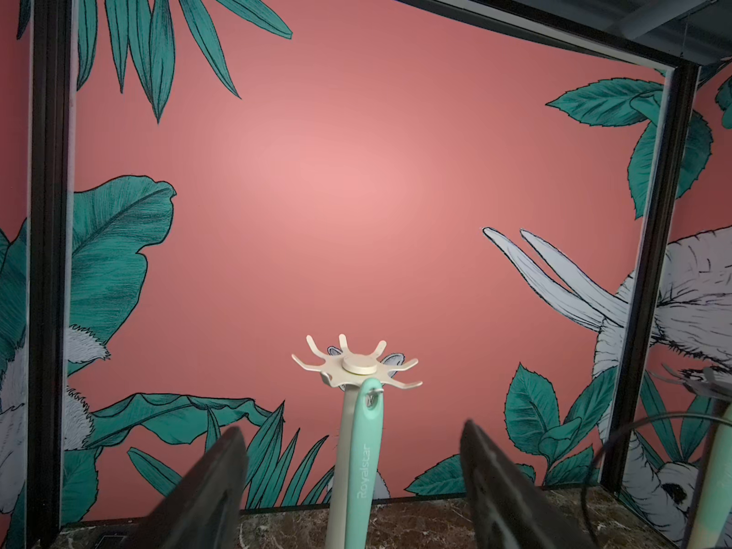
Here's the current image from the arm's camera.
What's the depth of the green handle @ [710, 519] in this frame? Reply in plain English. I'd say 25.7 centimeters.
What is the vertical displacement of the green handle @ [710, 519] from the gripper axis in the gripper's own frame? Reply in plain English. Should be 20.4 centimeters down.
Work out how far left or right the green handle @ [710, 519] is from the claw. Reply in plain English. I'd say 30.0 centimeters to the right.
